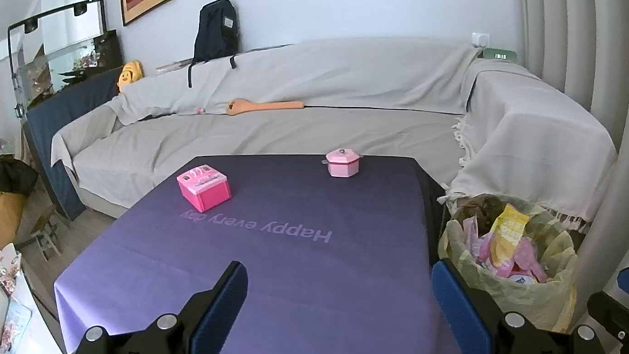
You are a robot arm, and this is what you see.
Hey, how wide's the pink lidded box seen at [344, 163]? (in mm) ~61 mm
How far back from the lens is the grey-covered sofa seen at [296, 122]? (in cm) ~95.8 cm
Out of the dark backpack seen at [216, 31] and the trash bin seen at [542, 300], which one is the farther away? the dark backpack
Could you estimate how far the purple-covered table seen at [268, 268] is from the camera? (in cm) ~34.4 cm
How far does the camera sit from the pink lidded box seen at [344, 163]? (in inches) ~21.1 in
